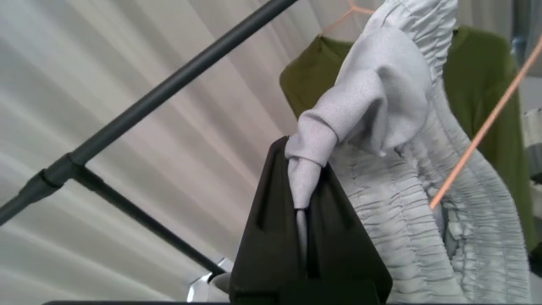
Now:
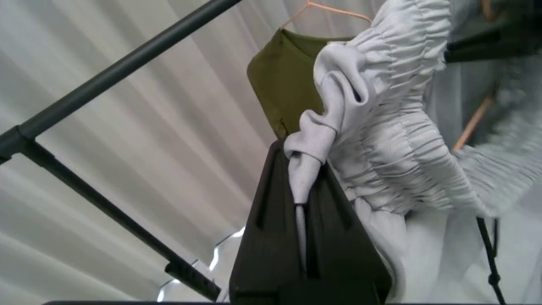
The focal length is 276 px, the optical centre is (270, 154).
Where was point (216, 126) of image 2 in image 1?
[241, 128]
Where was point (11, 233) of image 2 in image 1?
[51, 237]
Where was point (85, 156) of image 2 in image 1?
[115, 162]
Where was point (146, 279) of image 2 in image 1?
[177, 277]
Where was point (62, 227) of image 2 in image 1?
[96, 230]
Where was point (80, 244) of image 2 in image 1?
[113, 246]
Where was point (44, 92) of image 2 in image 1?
[75, 102]
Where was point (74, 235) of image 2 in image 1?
[108, 237]
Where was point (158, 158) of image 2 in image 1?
[185, 161]
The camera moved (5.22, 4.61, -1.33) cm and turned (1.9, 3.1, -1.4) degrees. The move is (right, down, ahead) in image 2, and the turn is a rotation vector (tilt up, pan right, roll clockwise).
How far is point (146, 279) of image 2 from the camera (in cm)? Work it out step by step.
In image 1: (177, 277)
Lens distortion: small
With the camera's turn undone = (177, 277) rotated by (-1.9, -3.1, 1.4) degrees = (155, 288)
Disparity in x = 155 - 146 = 9 px, too small to triangulate
Estimated depth ~ 153.8 cm
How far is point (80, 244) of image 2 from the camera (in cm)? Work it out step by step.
In image 1: (113, 246)
Lens distortion: small
With the camera's turn undone = (113, 246) rotated by (-1.9, -3.1, 1.4) degrees = (88, 255)
Disparity in y = 255 - 244 = 11 px
Pixels from centre = 255 - 154 = 101 px
Depth = (focal length * move down - pixels from centre * move ahead) / disparity = (276 * 4.61 - 101 * (-1.33)) / 11 = (1272.36 - (-134.33)) / 11 = 1406.69 / 11 = 127.9 cm
